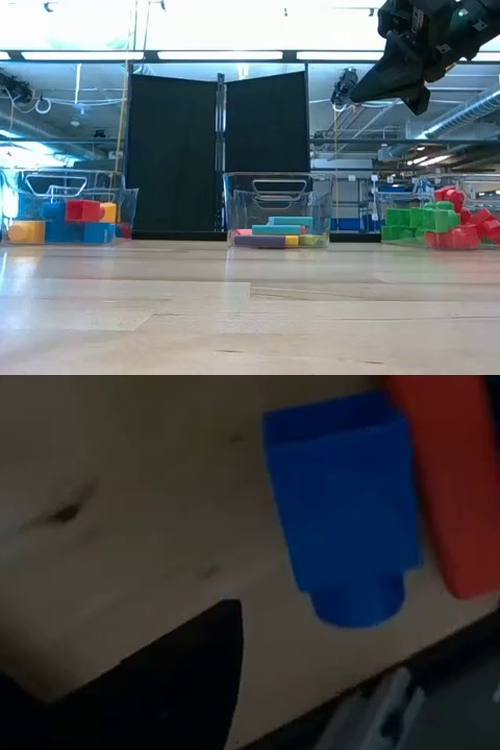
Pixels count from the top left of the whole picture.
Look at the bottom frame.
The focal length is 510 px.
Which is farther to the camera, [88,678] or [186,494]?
[88,678]

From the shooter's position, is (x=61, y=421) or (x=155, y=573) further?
(x=155, y=573)

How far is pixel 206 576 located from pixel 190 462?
0.131 feet

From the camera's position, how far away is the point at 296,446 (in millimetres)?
115

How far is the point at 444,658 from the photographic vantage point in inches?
7.49

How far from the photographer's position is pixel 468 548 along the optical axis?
0.460 feet

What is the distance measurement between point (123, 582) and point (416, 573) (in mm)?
98

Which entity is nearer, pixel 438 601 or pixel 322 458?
pixel 322 458

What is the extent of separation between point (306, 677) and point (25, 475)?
0.384ft

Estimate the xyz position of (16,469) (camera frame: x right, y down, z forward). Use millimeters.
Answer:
(-65, -27, 151)

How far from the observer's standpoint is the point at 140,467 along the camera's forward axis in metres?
0.150

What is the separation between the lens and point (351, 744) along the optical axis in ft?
0.565

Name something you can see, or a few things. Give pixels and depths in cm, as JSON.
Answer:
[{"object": "blocks", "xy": [460, 464], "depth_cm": 12.6}]

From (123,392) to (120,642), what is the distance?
0.087 metres

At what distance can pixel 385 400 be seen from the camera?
0.123m

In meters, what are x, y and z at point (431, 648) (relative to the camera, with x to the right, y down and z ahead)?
(0.070, 0.033, 0.187)

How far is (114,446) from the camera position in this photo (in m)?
0.147

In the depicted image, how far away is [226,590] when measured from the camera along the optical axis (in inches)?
6.83
